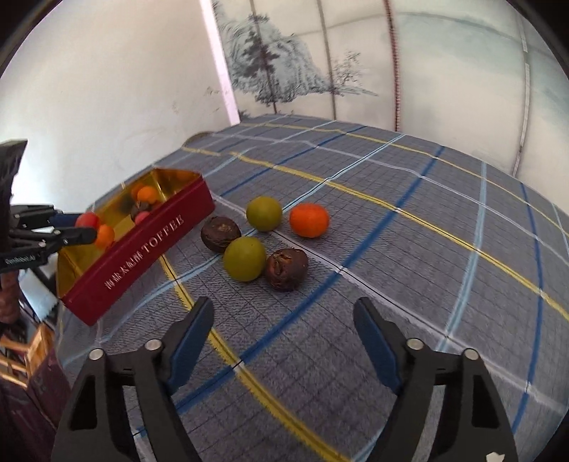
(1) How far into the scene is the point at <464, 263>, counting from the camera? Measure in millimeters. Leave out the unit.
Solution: 153
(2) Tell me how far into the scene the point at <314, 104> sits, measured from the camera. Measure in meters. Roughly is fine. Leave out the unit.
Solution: 1.10
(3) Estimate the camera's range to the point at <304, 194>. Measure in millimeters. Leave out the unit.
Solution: 270
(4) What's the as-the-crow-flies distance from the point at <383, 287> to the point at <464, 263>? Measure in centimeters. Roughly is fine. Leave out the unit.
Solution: 9
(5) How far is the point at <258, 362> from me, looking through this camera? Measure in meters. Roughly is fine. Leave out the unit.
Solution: 0.13
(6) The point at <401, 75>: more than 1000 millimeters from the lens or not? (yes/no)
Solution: no
